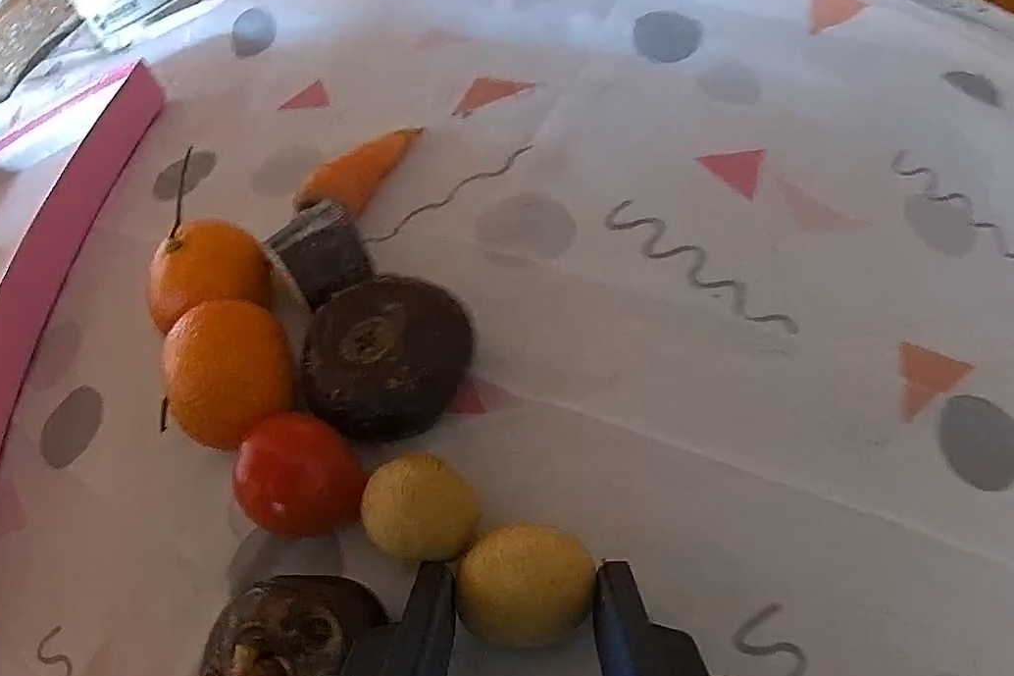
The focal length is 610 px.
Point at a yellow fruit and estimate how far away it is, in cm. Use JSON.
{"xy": [527, 585], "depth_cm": 11.1}
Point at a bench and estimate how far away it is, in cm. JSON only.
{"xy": [831, 371], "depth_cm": 14.8}
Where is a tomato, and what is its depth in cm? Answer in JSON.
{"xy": [296, 474], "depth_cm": 12.7}
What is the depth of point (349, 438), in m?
0.14
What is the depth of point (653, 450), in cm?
14.4
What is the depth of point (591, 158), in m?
0.20
